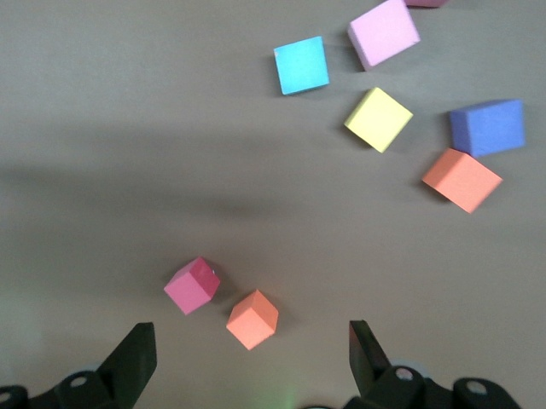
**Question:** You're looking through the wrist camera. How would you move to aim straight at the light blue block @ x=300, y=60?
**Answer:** right: 1.8 inches / up: 8.5 inches

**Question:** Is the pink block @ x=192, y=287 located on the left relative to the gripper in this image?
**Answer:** yes

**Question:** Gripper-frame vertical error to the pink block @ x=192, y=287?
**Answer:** down: 4.6 inches

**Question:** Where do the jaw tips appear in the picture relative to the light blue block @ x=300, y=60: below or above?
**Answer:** below

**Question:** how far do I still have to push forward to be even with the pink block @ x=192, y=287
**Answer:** around 14.3 inches

